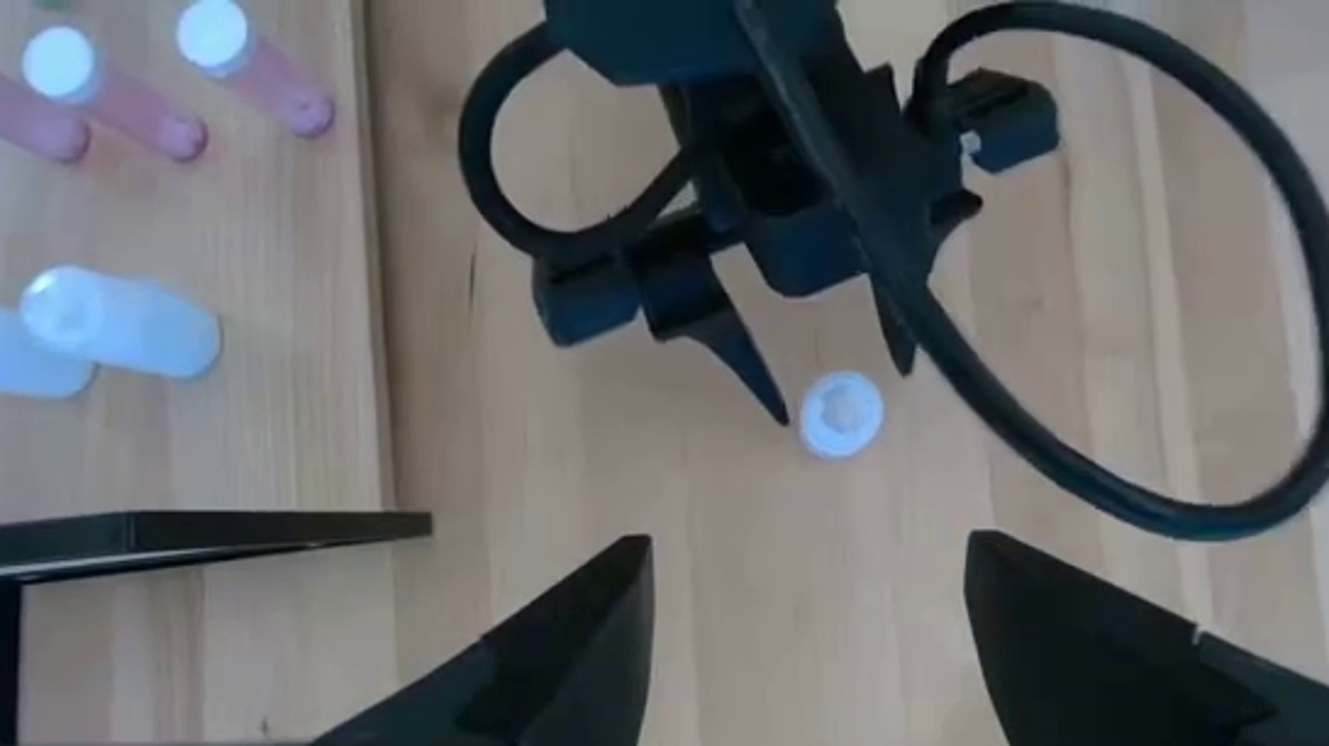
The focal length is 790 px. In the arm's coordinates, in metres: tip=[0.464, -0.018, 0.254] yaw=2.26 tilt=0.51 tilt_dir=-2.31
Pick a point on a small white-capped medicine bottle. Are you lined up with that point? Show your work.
Small white-capped medicine bottle: at (15, 366)
Going straight down, the gripper lands at: (807, 553)
Offset right in the image ~ -0.314 m
Offset up in the image ~ 0.071 m
Image right, in the arm's axes = (cos(yaw), sin(yaw)) = (cos(2.26), sin(2.26)) = (-0.636, 0.772)
Image up, in the arm's axes = (-sin(yaw), cos(yaw)) = (-0.772, -0.636)
Move = offset right * image right + offset up * image up = -0.314 * (-0.636, 0.772) + 0.071 * (-0.772, -0.636) = (0.145, -0.288) m
New position = tip + move = (0.464, -0.018) + (0.145, -0.288) = (0.609, -0.306) m
Distance to move = sqrt(0.145**2 + (-0.288)**2) = 0.322 m
Lined up (within 0.02 m)? 0.322 >= 0.02, so no
